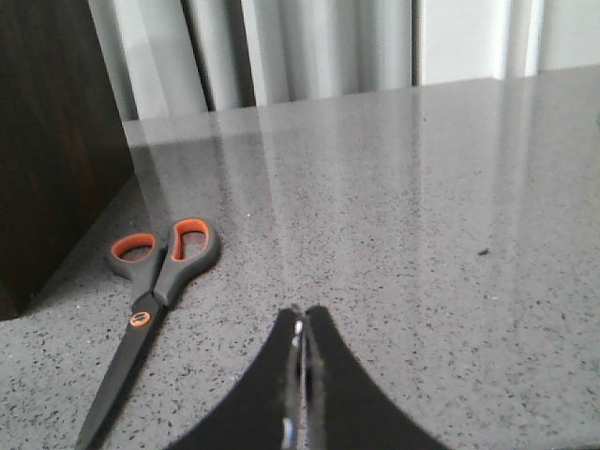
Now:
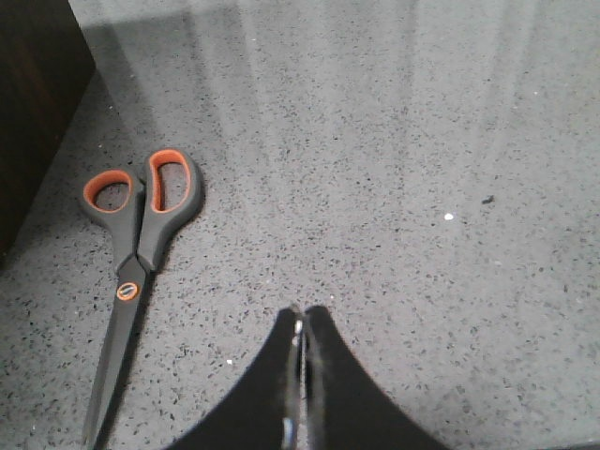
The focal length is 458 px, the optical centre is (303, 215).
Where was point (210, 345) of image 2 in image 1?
[214, 365]
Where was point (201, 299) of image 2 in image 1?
[208, 329]
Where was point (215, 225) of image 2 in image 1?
[227, 274]
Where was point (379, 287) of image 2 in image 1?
[381, 318]
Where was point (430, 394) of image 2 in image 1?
[432, 402]
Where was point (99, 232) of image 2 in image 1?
[120, 282]
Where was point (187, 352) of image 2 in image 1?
[191, 371]
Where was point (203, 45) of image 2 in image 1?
[230, 156]
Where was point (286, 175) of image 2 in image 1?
[296, 238]
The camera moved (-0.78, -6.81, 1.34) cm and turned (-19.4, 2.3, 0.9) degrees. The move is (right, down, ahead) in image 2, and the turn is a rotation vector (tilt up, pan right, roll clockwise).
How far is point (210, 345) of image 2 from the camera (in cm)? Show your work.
Match in image 1: (214, 365)
Lens distortion: small
Without the rotation = (214, 365) rotated by (19.4, -2.3, -0.9) degrees = (201, 207)
Parallax in y = 207 - 345 = -138 px
Pixels from centre = 207 - 215 = -8 px
Depth = (focal length · move down - pixels from centre · move ahead) / parallax = (458 · (-6.81) - (-8) · 1.34) / (-138) = (-3118.98 - (-10.72)) / (-138) = -3108.26 / (-138) = 22.5 cm
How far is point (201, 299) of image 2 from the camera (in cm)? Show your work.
Match in image 1: (208, 329)
Lens distortion: small
Without the rotation = (208, 329) rotated by (19.4, -2.3, -0.9) degrees = (192, 173)
Parallax in y = 173 - 299 = -126 px
Pixels from centre = 173 - 215 = -42 px
Depth = (focal length · move down - pixels from centre · move ahead) / parallax = (458 · (-6.81) - (-42) · 1.34) / (-126) = (-3118.98 - (-56.28)) / (-126) = -3062.7 / (-126) = 24.3 cm
